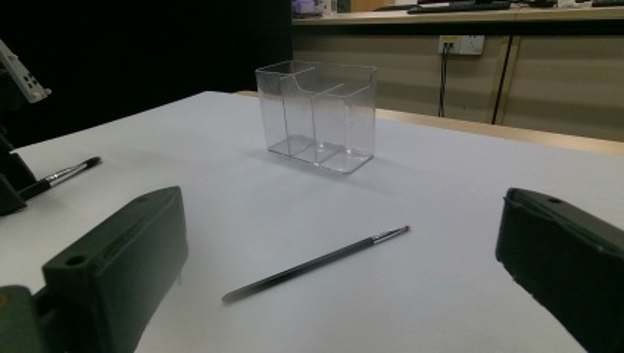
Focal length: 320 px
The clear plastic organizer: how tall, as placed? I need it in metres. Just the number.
0.097
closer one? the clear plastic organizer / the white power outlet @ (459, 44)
clear plastic organizer
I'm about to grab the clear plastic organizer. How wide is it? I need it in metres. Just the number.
0.131
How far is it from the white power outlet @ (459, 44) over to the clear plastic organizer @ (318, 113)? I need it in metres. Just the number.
1.268
